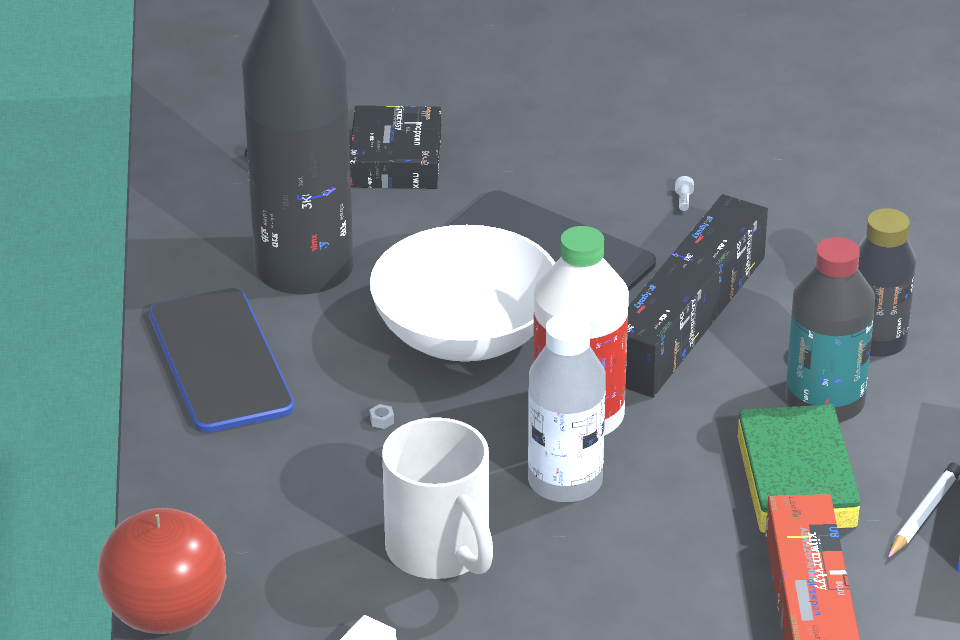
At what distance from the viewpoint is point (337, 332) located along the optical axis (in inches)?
88.09

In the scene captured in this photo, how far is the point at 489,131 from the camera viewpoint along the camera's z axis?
96.27 inches

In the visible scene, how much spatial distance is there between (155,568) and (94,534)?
138.0 cm

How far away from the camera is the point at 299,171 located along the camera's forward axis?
2.204 m

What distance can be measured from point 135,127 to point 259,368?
0.346m

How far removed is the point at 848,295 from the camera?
209.4 centimetres

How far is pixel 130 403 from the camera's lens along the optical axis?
2173mm

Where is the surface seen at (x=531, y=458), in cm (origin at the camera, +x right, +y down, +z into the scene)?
(3.6, 9.6, 208.2)

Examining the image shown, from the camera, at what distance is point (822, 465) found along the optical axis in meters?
2.077

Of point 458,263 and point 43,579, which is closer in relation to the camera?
point 458,263

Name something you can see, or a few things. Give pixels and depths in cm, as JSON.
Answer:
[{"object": "bottle", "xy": [888, 278], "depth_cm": 216.8}, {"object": "bowl", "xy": [460, 290], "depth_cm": 226.6}]

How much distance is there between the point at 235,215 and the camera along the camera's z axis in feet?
7.726

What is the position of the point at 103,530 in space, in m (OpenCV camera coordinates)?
(-0.415, 0.232, 3.301)

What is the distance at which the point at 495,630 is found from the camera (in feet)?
6.516

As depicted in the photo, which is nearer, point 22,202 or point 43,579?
point 43,579

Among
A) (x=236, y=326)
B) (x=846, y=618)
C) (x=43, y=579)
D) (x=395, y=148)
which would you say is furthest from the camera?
(x=43, y=579)

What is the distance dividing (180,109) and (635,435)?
55.0cm

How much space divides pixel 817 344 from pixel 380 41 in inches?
23.71
